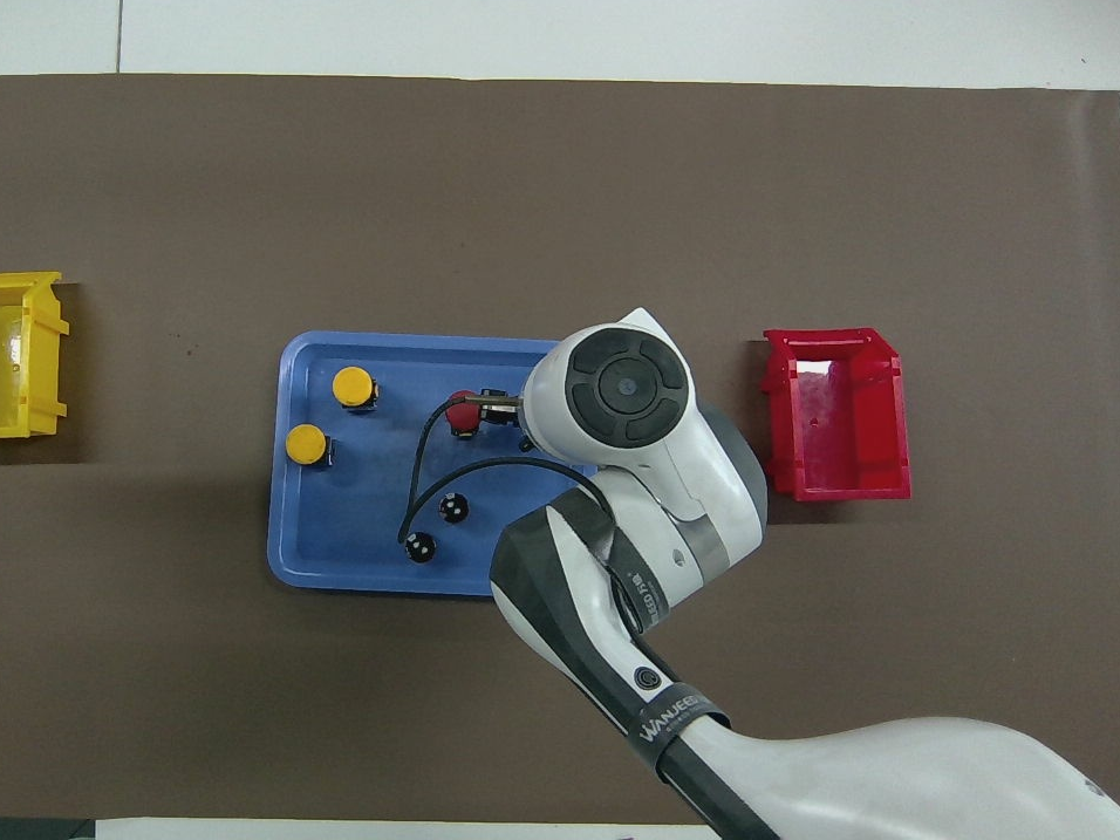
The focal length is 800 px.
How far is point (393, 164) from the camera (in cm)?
89.0
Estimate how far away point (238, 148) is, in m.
0.891
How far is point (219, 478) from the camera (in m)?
0.849
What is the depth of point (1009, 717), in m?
0.818
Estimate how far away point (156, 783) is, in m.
0.815
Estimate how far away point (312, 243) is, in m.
0.880
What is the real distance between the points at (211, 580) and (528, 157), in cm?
57.1
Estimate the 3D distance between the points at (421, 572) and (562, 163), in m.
0.471
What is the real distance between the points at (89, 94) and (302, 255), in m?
0.301
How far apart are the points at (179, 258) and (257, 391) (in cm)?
17.3
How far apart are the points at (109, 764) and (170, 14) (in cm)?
81.6
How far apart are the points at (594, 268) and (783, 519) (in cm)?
33.4
